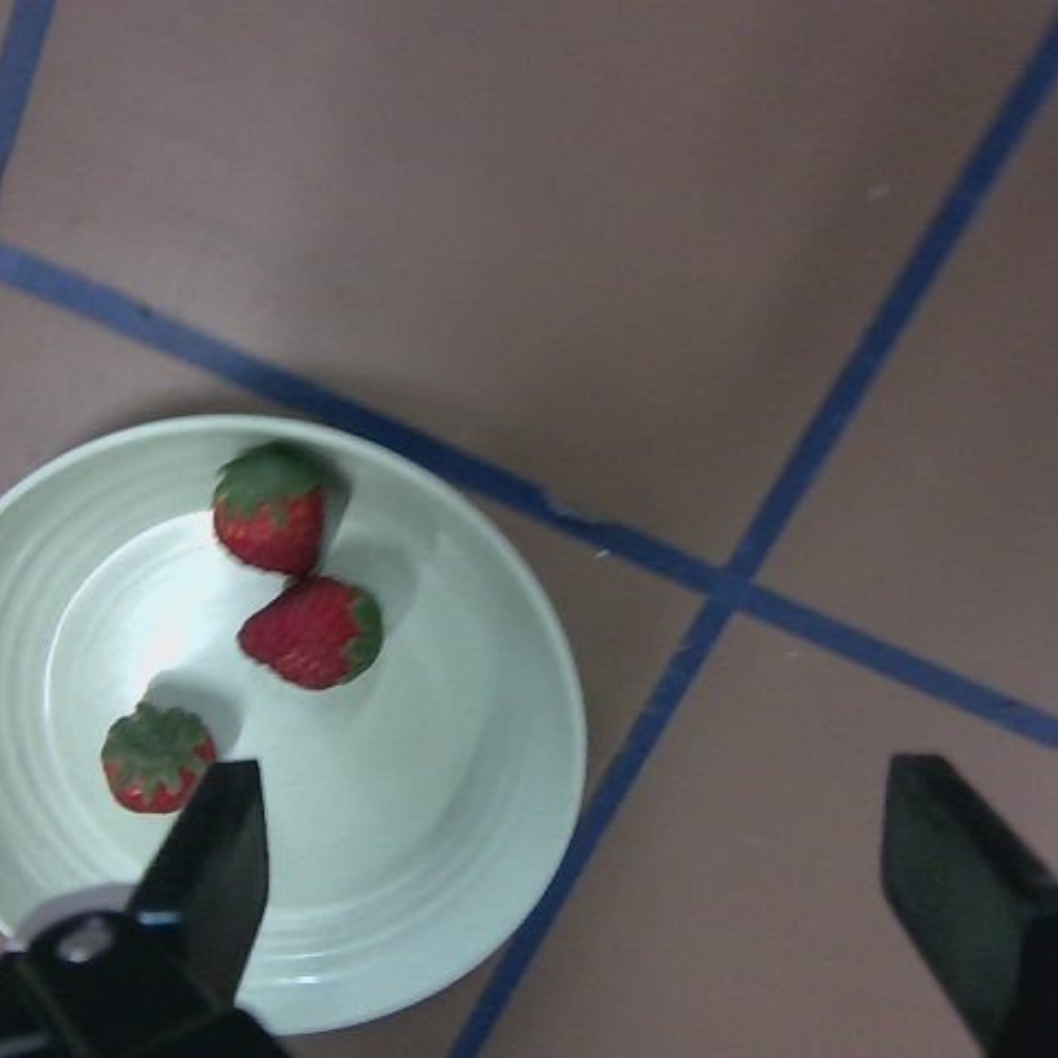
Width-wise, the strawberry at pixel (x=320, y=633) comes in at 33 millimetres.
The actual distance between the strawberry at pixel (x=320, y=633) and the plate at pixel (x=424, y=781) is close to 68 millimetres.
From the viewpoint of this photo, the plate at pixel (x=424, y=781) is 323 millimetres away.
